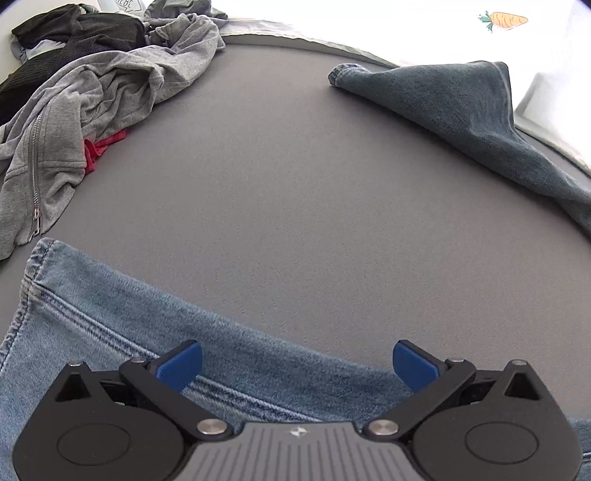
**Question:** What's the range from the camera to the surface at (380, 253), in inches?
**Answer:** 7.5 inches

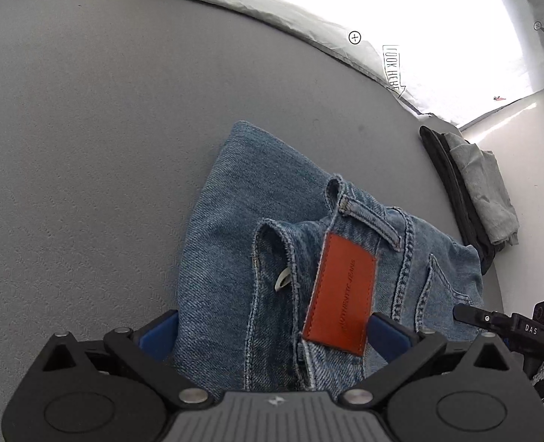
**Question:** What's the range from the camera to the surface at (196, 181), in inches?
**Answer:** 6.1 inches

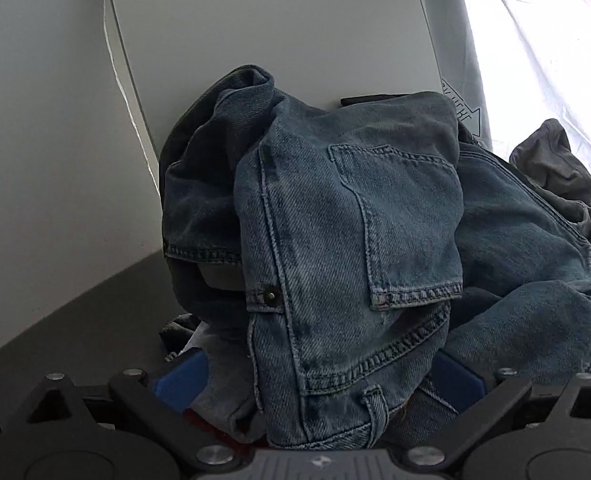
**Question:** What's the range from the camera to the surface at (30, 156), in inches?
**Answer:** 13.5 inches

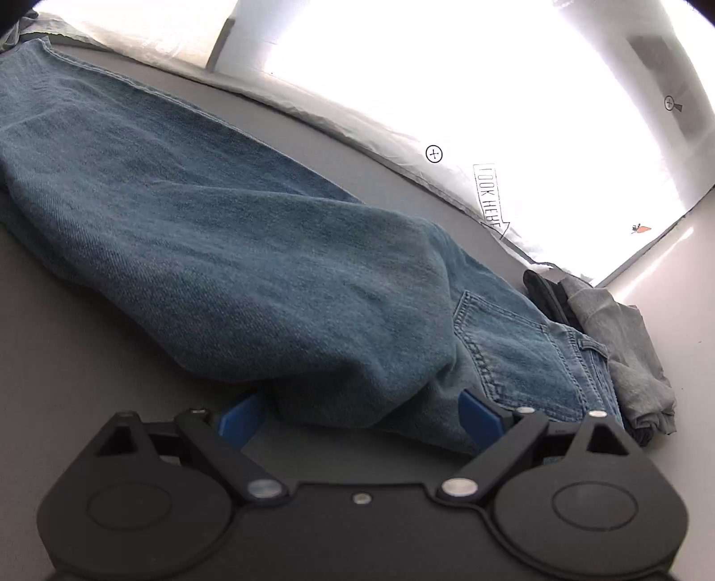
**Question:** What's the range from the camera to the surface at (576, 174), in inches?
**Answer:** 17.7 inches

